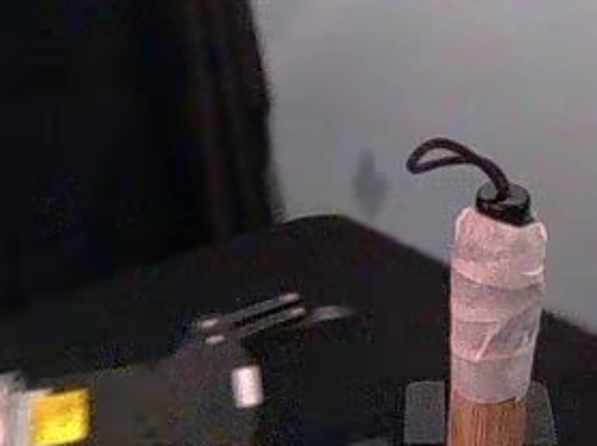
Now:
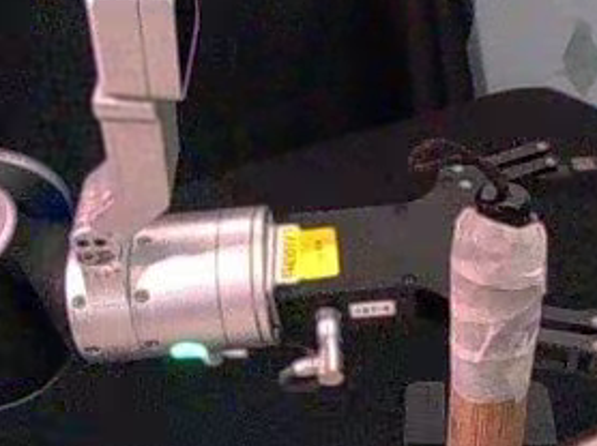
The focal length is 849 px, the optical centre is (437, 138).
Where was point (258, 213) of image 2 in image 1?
[6, 381]
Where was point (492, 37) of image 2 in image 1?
[289, 162]
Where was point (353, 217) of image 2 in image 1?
[106, 379]
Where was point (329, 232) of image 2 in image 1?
[80, 396]
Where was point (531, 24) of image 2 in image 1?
[322, 154]
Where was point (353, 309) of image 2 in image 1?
out of view
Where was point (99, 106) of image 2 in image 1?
out of view
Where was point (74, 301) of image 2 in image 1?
out of view
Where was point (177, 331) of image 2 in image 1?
out of view
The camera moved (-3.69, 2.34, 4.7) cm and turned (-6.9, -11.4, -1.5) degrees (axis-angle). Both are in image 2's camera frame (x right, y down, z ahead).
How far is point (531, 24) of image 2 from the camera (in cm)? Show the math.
Match in image 1: (322, 154)
Lens distortion: small
Corrected for the turn = (322, 154) rotated by (6.9, 11.4, 1.5) degrees = (493, 51)
Shift in x = 493 - 531 = -38 px
Pixels from centre = 493 - 437 = 56 px
Depth = (focal length * move right - pixels from centre * move ahead) / shift = (849 * (-3.69) - 56 * 4.7) / (-38) = (-3132.81 - 263.2) / (-38) = -3396.01 / (-38) = 89.4 cm
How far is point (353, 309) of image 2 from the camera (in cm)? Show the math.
Match in image 1: out of view, so can't triangulate
Depth by eye ~ 33.2 cm
